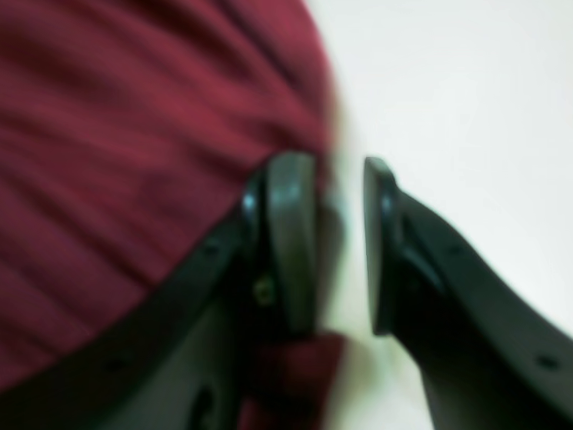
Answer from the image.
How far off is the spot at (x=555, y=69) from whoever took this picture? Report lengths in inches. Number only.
5.7
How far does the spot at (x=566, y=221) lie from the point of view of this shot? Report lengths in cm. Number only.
14.3
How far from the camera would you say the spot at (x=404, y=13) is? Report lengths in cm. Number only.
14.0
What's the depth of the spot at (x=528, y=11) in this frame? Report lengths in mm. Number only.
144
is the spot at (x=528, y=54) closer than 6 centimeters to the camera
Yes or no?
no
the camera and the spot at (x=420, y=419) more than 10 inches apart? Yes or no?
no
